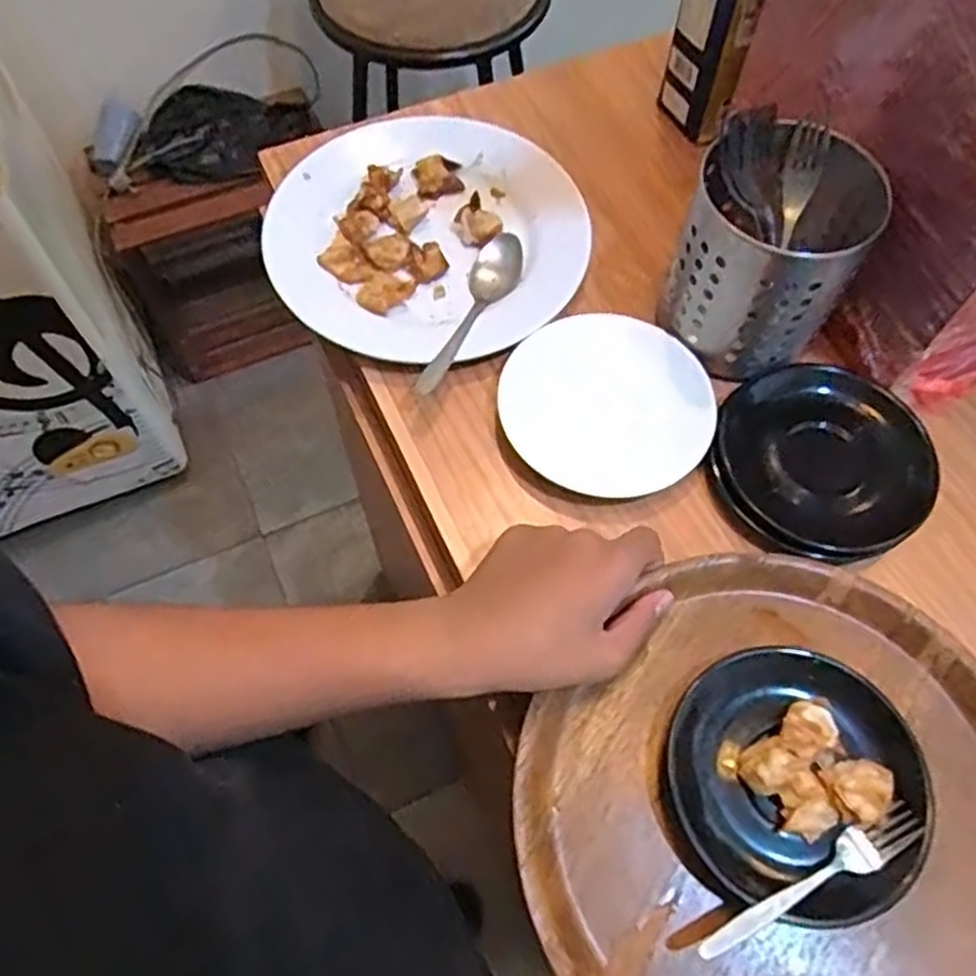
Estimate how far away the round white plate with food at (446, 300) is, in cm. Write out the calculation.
Edge pixels: (260, 239), (591, 239)
Real span ≈ 26.0 cm
Span in pixels = 591 − 260 = 331 px
Focal length ≈ 770 px
Depth = focal length × real span ÷ span in pixels = 770 × 26.0 ÷ 331 = 60.5 cm
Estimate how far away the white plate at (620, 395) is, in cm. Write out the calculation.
Edge pixels: (497, 406), (716, 406)
Real span ≈ 15.2 cm
Span in pixels = 716 − 497 = 219 px
Depth = focal length × real span ÷ span in pixels = 770 × 15.2 ÷ 219 = 53.4 cm
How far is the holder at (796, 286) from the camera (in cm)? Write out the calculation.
Edge pixels: (856, 142), (707, 372)
Real span ≈ 18.8 cm
Span in pixels = √((856 − 707)² + (372 − 142)²) = 274 px
Depth = focal length × real span ÷ span in pixels = 770 × 18.8 ÷ 274 = 52.8 cm
